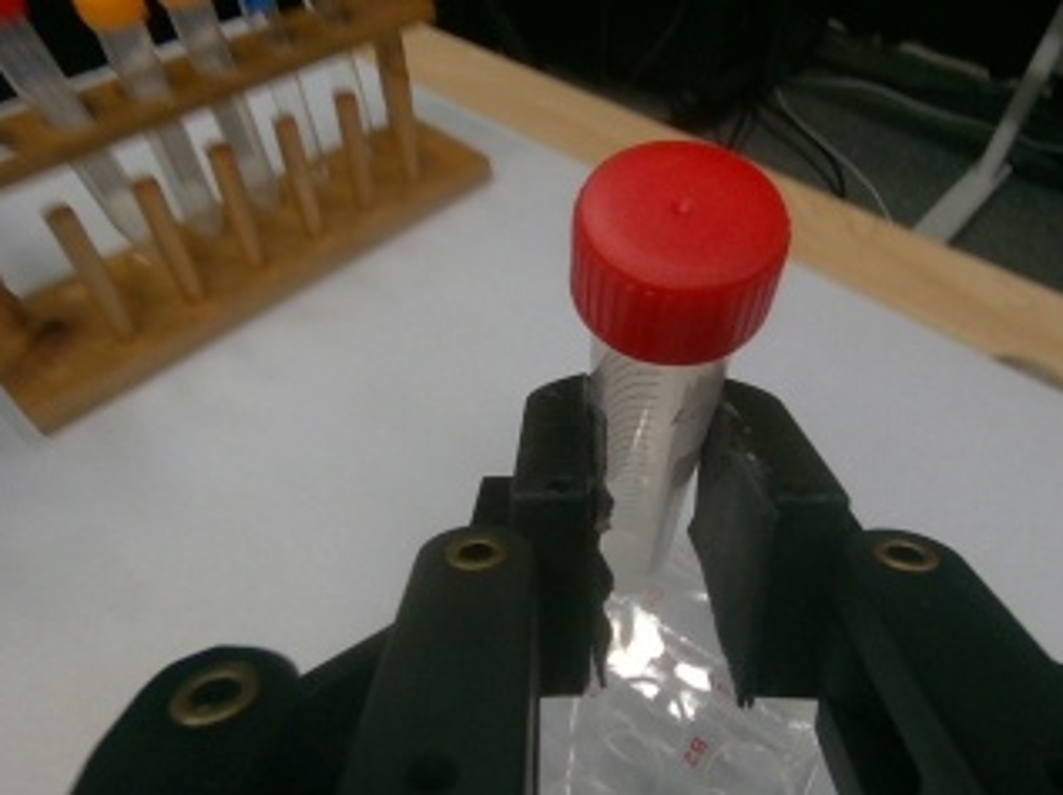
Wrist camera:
How wide should I open the fingers to get around the red cap at pixel [682, 216]? Reply in plain English.
Answer: Width-wise, the red cap at pixel [682, 216] comes in at 1.6 cm.
In terms of distance to the camera, which is greater: the wooden rack or the red cap at pixel [682, 216]? Reply in plain English.
Answer: Between the wooden rack and the red cap at pixel [682, 216], the greater distance from the camera belongs to the wooden rack.
